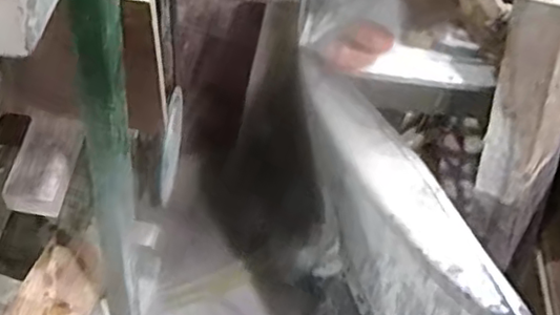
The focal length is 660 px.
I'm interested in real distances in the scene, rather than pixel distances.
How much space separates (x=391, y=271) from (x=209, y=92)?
69.9 centimetres

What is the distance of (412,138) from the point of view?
1752 millimetres

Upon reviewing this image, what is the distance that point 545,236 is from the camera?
1246 mm

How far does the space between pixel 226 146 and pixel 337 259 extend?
391mm

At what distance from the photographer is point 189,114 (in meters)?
1.685

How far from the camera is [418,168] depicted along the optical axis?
1.007 m

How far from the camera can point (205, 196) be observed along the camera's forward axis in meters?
1.668

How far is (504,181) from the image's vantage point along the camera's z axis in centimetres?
110.2

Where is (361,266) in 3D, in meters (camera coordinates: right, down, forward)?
(0.143, 0.203, 1.239)

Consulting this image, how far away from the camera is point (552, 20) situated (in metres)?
0.974

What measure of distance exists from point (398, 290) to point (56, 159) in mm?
625

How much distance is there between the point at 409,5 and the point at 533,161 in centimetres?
31.7

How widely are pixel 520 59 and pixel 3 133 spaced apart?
754 mm

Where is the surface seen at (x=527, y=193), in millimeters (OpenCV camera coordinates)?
(367, 61, 1089)

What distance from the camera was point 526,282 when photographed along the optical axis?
1192mm

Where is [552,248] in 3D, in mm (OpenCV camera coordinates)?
(456, 163, 1228)

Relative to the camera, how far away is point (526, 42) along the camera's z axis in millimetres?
1004
